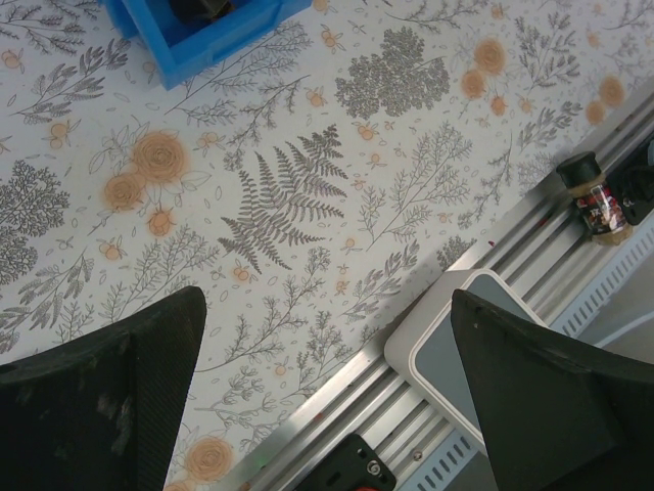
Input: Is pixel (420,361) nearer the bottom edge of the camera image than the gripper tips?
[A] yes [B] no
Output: [A] yes
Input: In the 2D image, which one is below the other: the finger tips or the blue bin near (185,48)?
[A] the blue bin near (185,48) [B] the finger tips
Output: [B] the finger tips
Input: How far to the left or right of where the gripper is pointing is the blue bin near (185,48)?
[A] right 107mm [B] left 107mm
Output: [B] left 107mm
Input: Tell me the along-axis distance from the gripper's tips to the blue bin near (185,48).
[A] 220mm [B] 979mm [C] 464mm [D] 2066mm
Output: [A] 220mm
